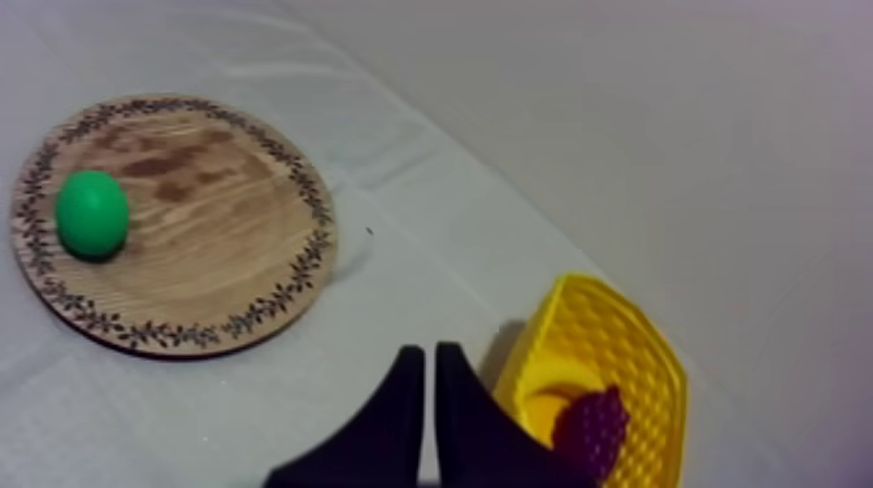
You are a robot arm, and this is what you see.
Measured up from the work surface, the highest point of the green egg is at 5.7 cm.
